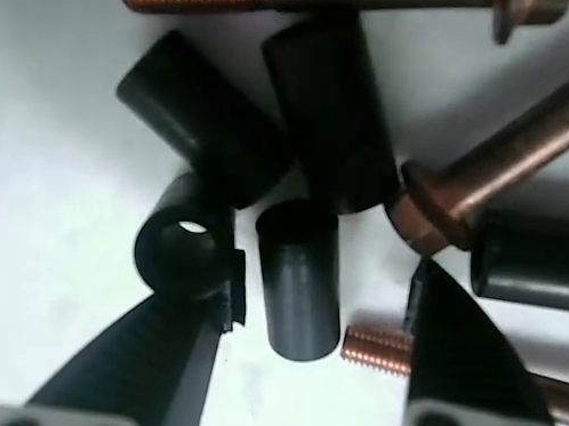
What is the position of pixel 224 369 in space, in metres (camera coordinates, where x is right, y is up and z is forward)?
(-0.017, -0.044, 0.147)

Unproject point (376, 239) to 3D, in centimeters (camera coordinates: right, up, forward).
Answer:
(2.0, -0.6, 11.3)

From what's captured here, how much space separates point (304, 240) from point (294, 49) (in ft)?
0.126

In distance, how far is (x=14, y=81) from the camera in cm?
11.3

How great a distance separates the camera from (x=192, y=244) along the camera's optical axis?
0.104 m

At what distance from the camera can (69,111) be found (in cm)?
11.4

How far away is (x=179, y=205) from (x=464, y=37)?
0.186 feet

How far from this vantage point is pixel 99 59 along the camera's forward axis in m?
0.105

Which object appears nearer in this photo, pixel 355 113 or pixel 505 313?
pixel 355 113

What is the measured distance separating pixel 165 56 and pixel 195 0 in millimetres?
11

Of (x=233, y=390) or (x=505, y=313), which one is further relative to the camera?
(x=233, y=390)

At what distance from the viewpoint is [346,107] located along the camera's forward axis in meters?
0.085

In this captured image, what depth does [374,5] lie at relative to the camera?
83 mm

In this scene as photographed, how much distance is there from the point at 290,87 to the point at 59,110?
0.192ft

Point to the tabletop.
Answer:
(2,149)

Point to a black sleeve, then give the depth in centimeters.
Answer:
[298,280], 10.8 centimeters

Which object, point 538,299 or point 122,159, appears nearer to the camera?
point 538,299

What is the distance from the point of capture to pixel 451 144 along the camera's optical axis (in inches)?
3.88

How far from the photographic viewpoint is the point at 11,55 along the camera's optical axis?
10.9 centimetres
